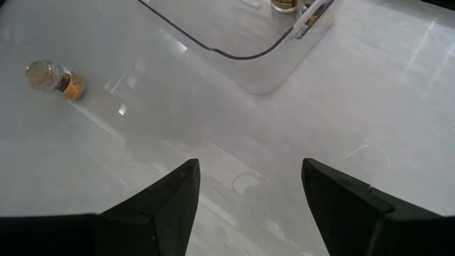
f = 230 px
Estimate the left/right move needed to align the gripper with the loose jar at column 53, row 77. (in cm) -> 23.8 cm left
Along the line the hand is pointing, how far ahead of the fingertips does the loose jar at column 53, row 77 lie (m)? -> About 0.198 m
